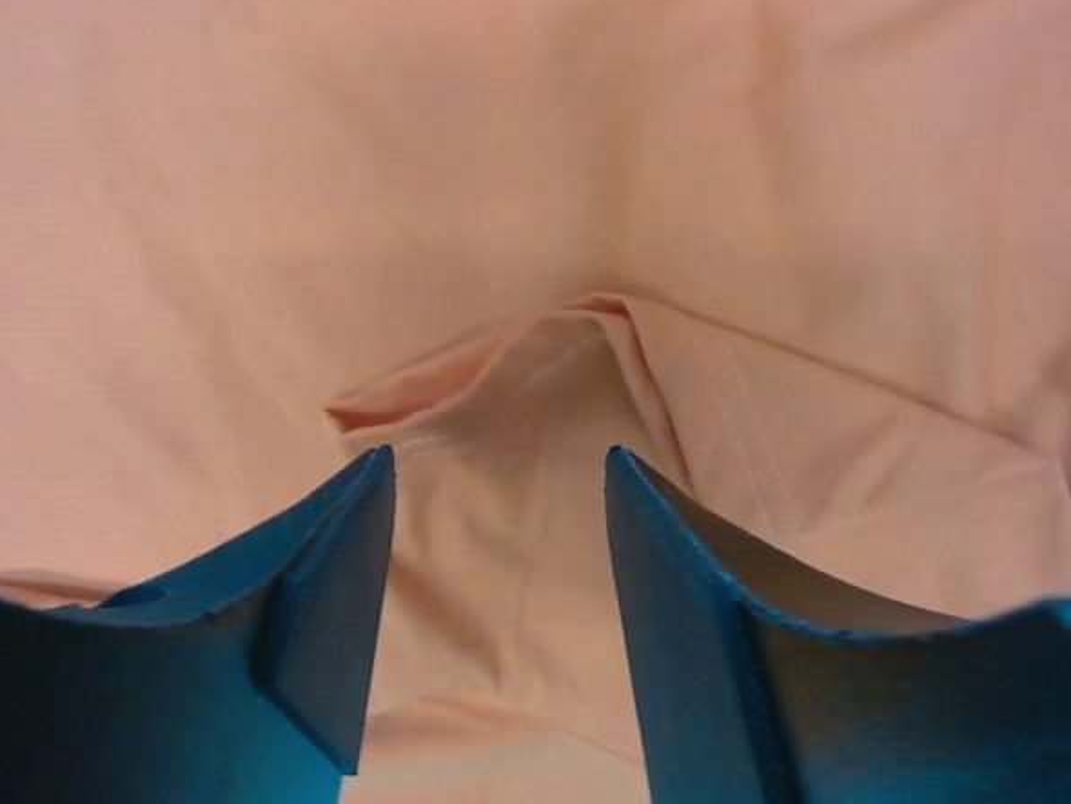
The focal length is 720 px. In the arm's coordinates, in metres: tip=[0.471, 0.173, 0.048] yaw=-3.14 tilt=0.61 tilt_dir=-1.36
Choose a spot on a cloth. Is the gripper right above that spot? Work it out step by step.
Cloth: at (520, 204)
Where the gripper would land: (518, 414)
Offset right in the image: about 0.000 m
Offset up in the image: about 0.052 m
Image right, in the arm's axes = (cos(yaw), sin(yaw)) = (cos(-3.14), sin(-3.14)) = (-1.000, -0.002)
Image up, in the arm's axes = (-sin(yaw), cos(yaw)) = (0.002, -1.000)
Move = offset right * image right + offset up * image up = 0.000 * (-1.000, -0.002) + 0.052 * (0.002, -1.000) = (0.000, -0.052) m
New position = tip + move = (0.471, 0.173) + (0.000, -0.052) = (0.471, 0.121) m
Distance to move = sqrt(0.000^2 + (-0.052)^2) = 0.052 m
Lined up (within 0.02 m)? 0.052 >= 0.02, so no
